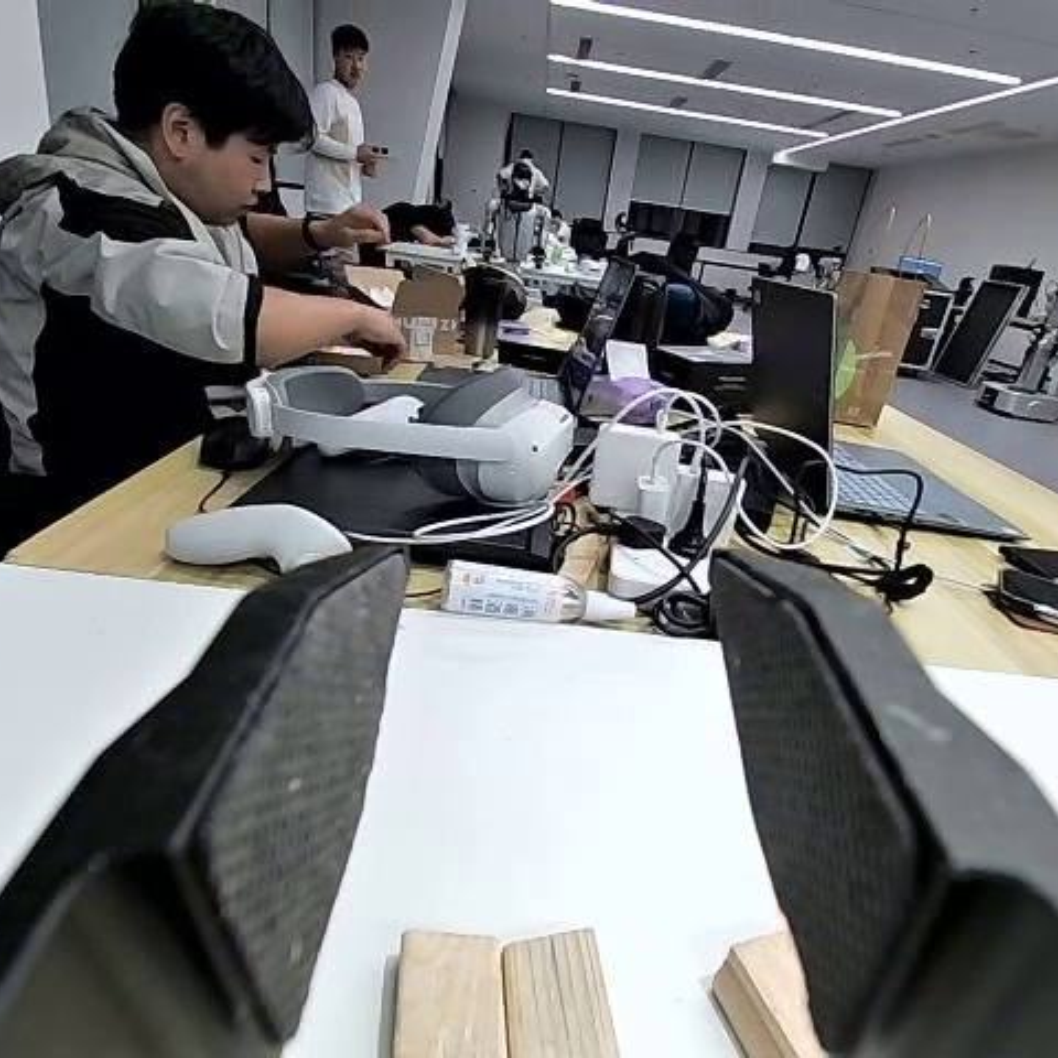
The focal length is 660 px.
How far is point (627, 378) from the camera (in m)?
1.023
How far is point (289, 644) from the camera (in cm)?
6.6
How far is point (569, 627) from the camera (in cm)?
46.6
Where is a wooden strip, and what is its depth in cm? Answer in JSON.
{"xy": [556, 997], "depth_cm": 22.3}
